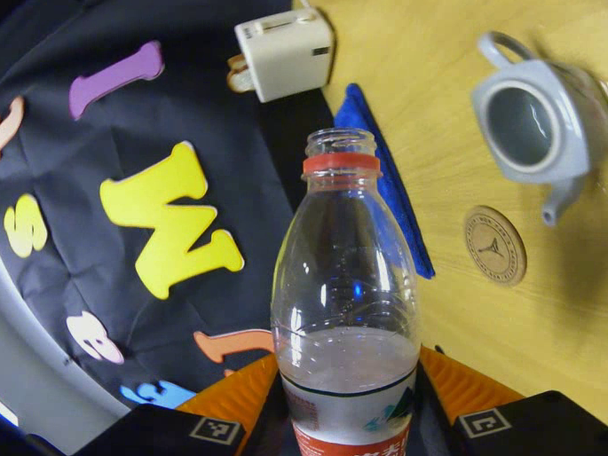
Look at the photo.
How much distance separates the camera from the surface at 263,37 (centimetres)?
Answer:
36.6 cm
How much distance separates the camera from the surface at 181,363 (centimetres)?
Answer:
71.0 cm
How much distance separates the camera from the surface at 298,369 (centimetres)?
Answer:
9.0 cm
How much distance separates the camera from the surface at 453,232 (centimetres)?
Answer:
31.2 cm
How much distance separates the camera from the surface at 341,277 (centimetres)?
Answer:
9.0 cm
How much distance separates the camera from the surface at 433,186 (centimetres)?
Answer:
31.3 cm
